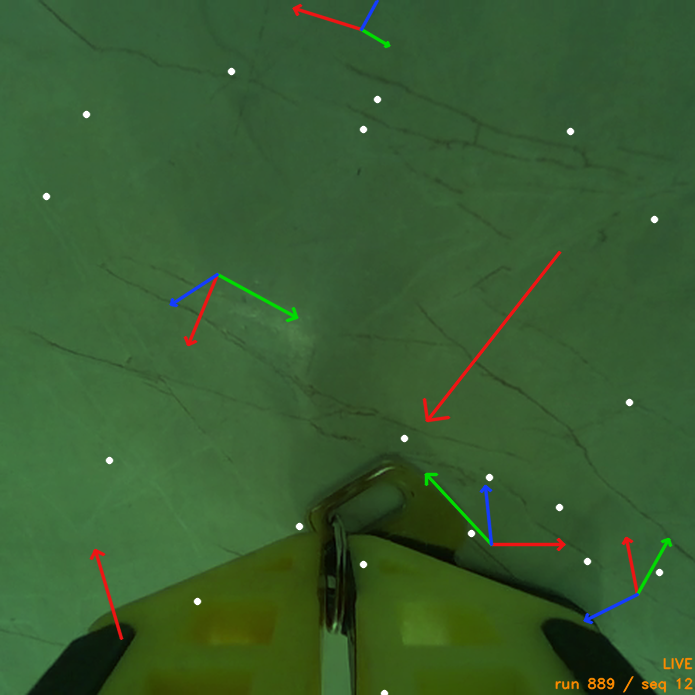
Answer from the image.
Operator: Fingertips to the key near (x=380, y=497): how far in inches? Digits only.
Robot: 0.5
